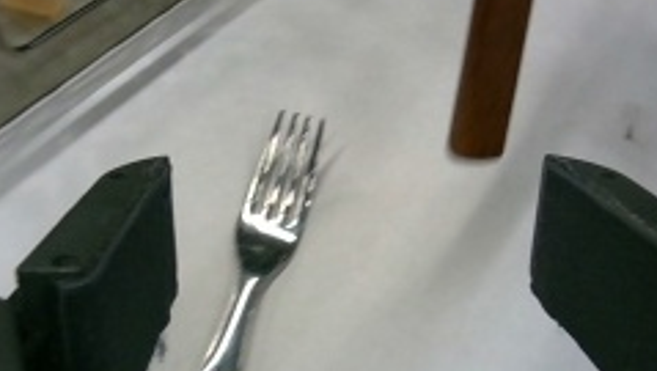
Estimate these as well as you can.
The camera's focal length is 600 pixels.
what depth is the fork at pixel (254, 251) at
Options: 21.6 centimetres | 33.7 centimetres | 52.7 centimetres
21.6 centimetres
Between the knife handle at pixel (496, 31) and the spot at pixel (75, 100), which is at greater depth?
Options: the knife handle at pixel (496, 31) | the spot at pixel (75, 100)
the spot at pixel (75, 100)
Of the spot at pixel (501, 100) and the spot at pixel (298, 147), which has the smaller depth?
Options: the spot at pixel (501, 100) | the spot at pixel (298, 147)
the spot at pixel (501, 100)
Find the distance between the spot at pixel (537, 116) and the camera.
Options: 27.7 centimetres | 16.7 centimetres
27.7 centimetres
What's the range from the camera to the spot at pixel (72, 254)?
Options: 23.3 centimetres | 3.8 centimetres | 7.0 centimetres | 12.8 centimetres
7.0 centimetres
